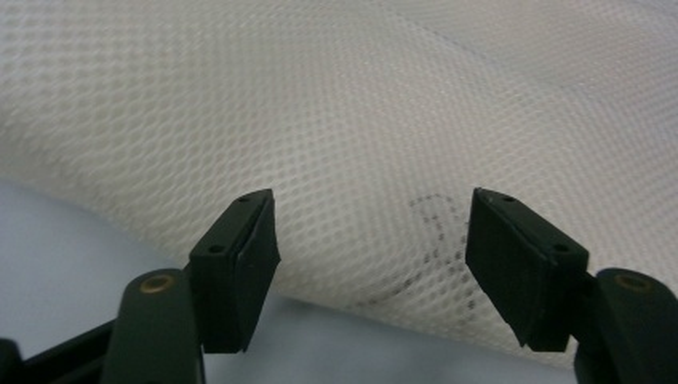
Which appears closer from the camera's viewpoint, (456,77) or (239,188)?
(239,188)

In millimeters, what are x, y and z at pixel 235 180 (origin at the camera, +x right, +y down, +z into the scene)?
(-43, -5, 145)

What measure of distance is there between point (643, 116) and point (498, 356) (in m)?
0.18

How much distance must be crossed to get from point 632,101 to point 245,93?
229 millimetres

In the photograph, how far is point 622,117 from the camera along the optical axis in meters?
0.20

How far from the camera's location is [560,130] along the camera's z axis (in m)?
0.20

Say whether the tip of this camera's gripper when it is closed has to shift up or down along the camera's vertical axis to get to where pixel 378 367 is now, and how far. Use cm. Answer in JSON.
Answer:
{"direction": "down", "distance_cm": 6.0}

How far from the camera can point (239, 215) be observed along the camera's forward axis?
0.279 feet

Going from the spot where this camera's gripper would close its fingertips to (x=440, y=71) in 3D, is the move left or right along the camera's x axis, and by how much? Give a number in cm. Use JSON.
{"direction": "right", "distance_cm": 5.0}

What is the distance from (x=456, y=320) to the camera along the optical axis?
124 millimetres

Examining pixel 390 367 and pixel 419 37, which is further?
pixel 419 37

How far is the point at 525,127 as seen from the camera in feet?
0.64

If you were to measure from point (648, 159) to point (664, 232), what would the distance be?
0.04m

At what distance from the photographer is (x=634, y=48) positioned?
8.72 inches

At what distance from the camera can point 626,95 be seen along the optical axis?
0.21 meters

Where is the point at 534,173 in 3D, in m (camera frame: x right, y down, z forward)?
(0.101, -0.010, 0.179)

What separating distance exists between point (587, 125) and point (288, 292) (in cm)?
19.4

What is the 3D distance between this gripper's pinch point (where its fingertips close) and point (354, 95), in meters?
0.09

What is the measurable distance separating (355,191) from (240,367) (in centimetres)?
8.2

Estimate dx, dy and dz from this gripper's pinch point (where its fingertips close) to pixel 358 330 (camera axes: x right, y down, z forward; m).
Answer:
(-0.002, 0.043, 0.012)

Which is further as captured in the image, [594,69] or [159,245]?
[594,69]

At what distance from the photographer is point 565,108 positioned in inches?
8.07

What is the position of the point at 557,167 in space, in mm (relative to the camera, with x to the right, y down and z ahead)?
(115, -13, 182)

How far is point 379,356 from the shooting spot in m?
0.13

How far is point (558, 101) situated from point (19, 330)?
27.8 centimetres
